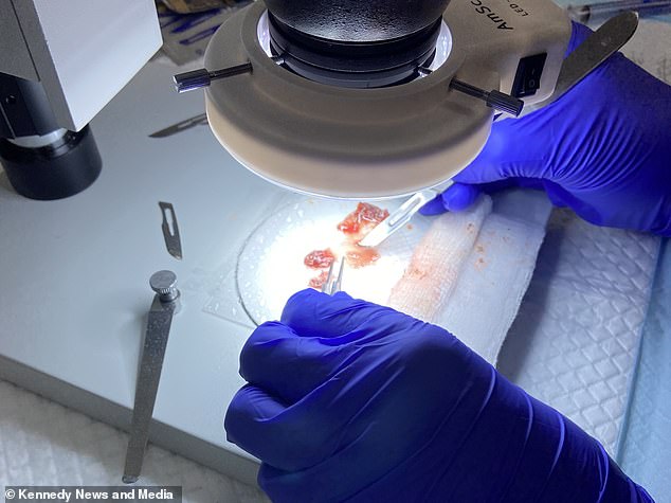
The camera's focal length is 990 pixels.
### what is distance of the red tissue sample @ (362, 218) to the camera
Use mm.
455 mm.

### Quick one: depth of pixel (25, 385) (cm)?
41.4 cm.

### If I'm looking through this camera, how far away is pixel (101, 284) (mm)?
428 mm.

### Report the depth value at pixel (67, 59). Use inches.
13.5 in.

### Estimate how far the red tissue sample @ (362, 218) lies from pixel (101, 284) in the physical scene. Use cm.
12.1 cm.

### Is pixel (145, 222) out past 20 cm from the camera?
Yes.

